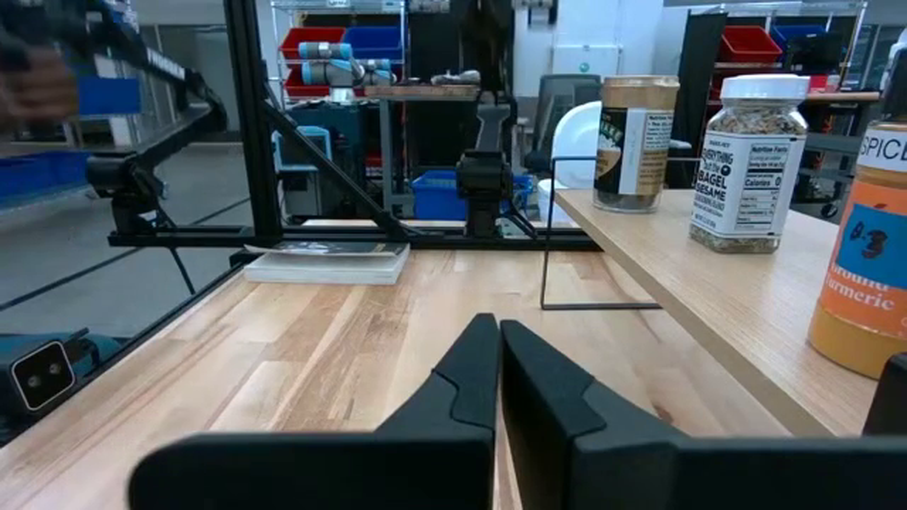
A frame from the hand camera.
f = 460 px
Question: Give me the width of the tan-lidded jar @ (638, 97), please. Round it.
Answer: ~0.06 m

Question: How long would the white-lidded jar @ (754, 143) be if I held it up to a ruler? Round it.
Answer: ~0.11 m

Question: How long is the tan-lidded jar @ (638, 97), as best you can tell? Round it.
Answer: ~0.11 m

